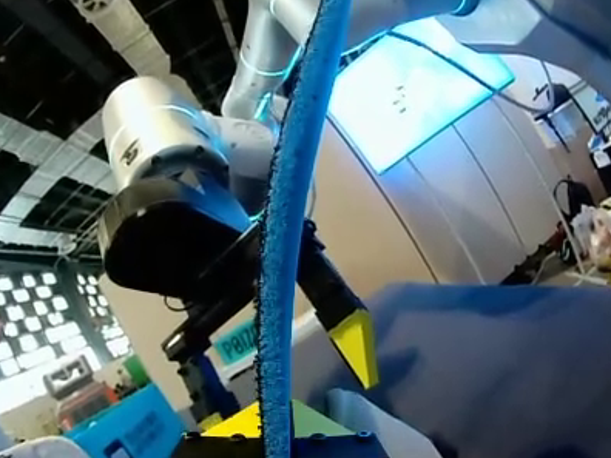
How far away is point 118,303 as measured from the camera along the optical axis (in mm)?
2364

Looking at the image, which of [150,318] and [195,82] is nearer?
[150,318]

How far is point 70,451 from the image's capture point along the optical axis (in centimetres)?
10.3

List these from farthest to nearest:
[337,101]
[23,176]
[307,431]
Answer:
[23,176]
[337,101]
[307,431]

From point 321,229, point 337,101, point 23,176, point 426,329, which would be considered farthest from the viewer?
point 23,176

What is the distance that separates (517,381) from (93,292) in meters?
8.04

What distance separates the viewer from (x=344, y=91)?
6.255ft

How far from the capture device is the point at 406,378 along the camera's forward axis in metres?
0.34

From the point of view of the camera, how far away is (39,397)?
3.87 metres

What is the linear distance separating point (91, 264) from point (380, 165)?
745.4 centimetres

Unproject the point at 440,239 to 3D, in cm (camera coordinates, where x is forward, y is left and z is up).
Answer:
(208.8, -91.7, -5.1)

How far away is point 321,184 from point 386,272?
716 millimetres

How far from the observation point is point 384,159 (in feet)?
6.15

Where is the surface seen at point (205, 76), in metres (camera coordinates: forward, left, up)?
(5.428, 1.767, 2.911)

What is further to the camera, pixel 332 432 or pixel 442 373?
pixel 442 373

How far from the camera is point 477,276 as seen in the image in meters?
1.99

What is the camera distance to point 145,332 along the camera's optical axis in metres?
2.33

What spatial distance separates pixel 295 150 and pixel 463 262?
2.29m

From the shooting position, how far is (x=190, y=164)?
240 mm

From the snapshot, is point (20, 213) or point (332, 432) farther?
point (20, 213)

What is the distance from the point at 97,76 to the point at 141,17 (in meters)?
1.25

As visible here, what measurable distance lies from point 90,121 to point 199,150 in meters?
6.04

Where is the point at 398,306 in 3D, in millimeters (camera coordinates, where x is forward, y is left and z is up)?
(674, -204, -162)
